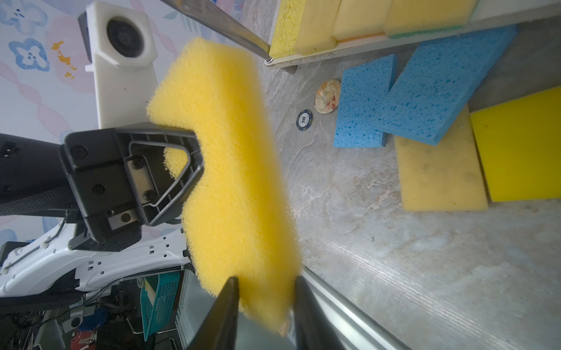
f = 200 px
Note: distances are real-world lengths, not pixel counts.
**Question:** Measure point <414, 206> to point <190, 77>, straight line. A rough figure will do.
**Answer:** 0.26 m

**Question:** Find the distance between point <499, 20> and the camera. A rough figure will do.
**Answer:** 0.17 m

**Question:** How much distance separates the camera from point <73, 54>? A rough figure will do.
**Answer:** 0.47 m

